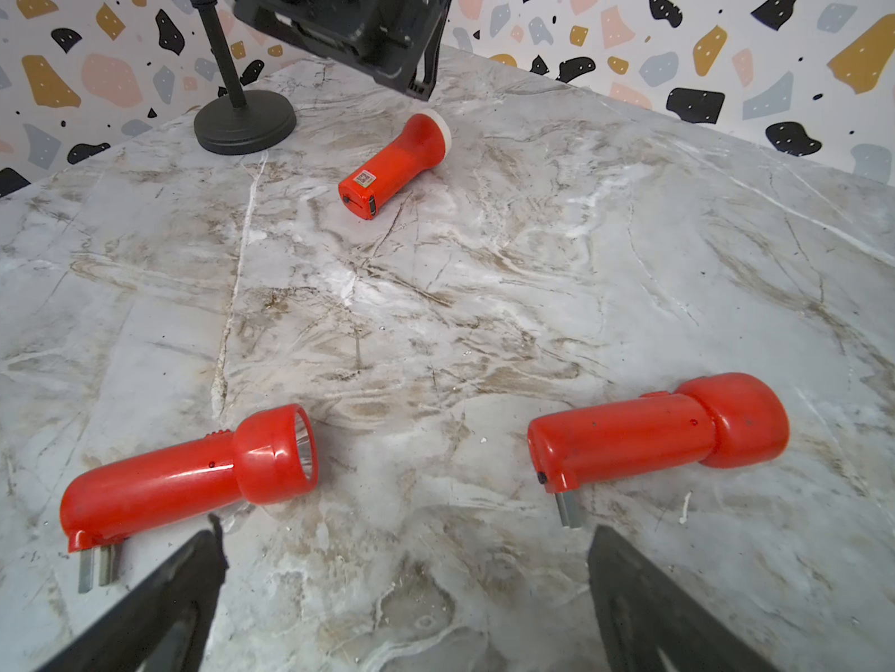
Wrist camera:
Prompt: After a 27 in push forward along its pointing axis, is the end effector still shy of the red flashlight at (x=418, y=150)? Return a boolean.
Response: false

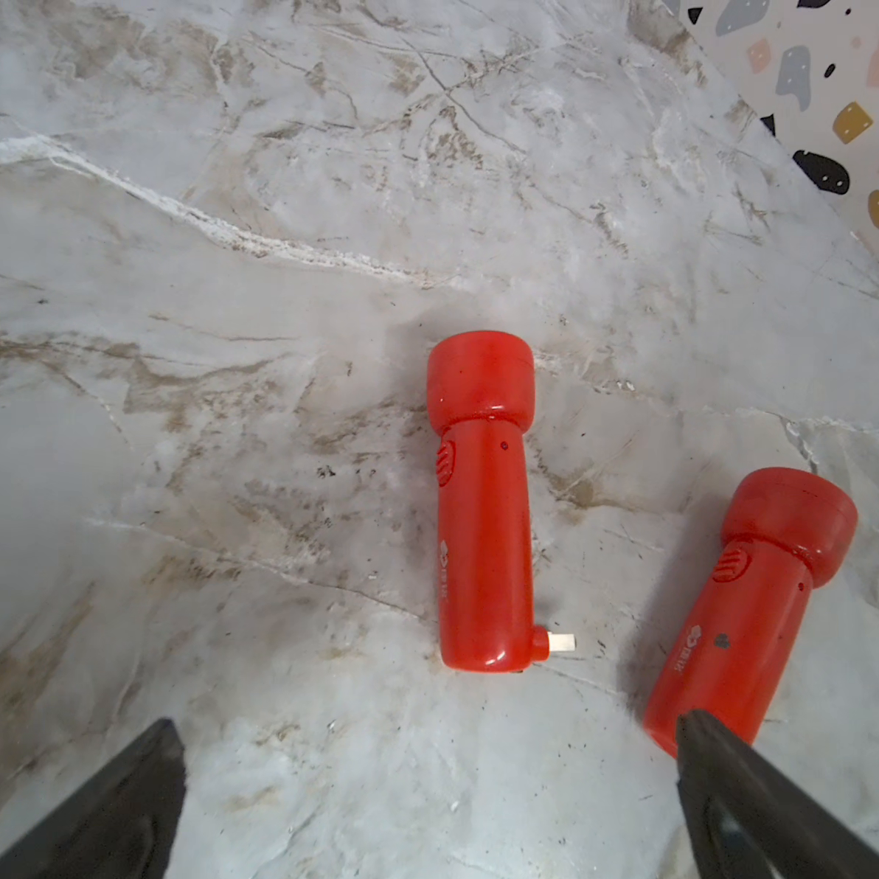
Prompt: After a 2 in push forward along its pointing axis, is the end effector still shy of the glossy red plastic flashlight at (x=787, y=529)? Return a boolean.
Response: true

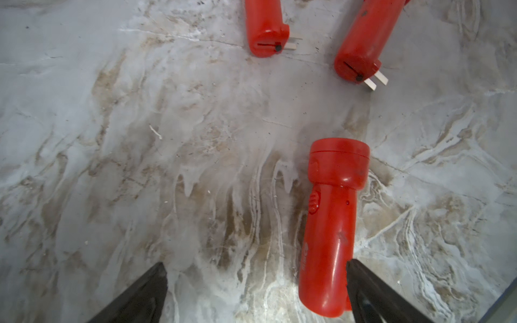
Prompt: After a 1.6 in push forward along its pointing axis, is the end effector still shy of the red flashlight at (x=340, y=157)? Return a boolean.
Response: true

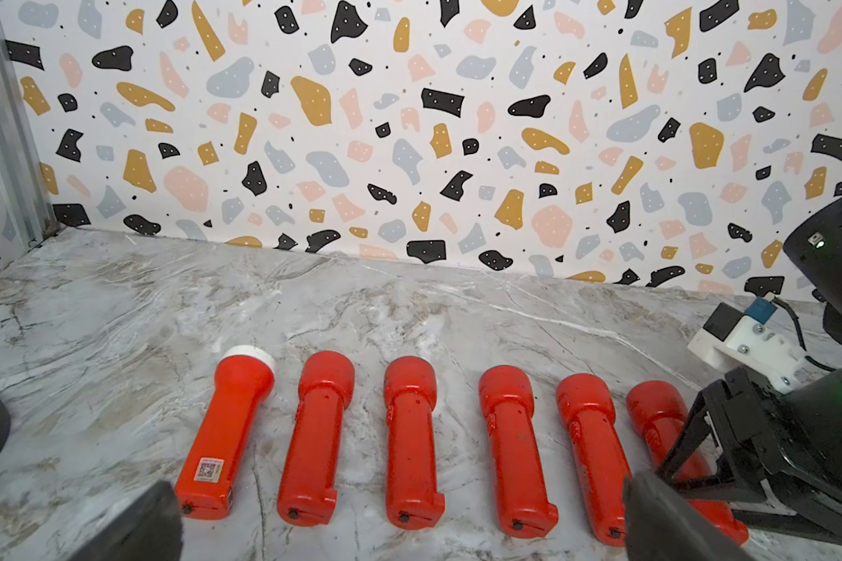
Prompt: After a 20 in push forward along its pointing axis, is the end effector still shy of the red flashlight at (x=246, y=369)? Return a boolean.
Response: false

